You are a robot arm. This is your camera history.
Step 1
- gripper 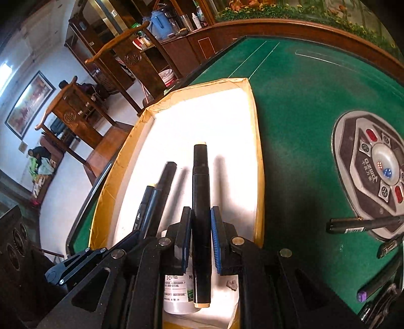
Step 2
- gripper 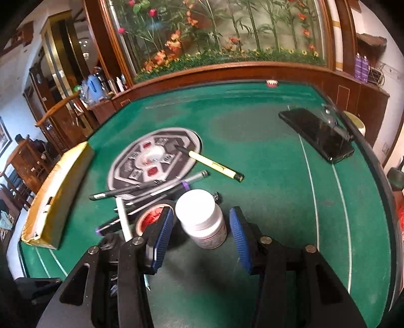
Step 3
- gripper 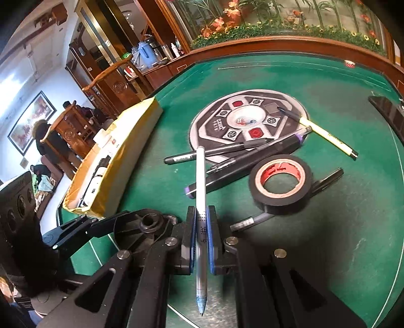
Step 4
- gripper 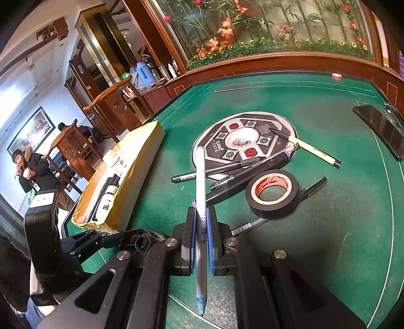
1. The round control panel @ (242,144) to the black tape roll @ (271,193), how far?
4.4 inches
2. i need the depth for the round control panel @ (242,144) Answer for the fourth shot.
10.1 inches
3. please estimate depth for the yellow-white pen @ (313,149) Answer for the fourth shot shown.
7.0 inches
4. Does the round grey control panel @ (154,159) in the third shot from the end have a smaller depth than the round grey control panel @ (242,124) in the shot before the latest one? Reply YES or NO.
NO
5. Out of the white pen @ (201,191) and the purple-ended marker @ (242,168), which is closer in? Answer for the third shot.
the white pen
